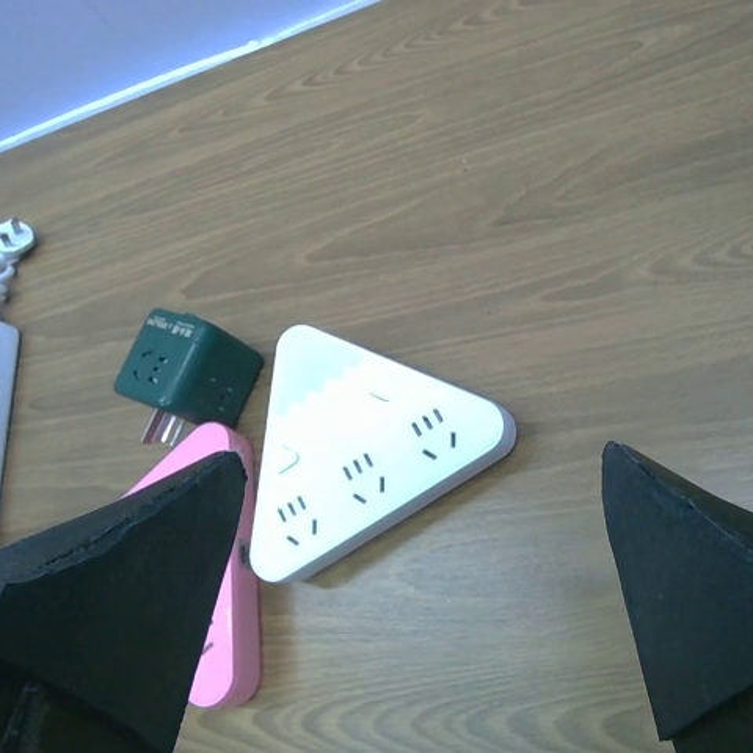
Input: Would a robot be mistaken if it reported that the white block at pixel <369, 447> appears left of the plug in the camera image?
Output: yes
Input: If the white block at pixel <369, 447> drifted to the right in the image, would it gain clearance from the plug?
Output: yes
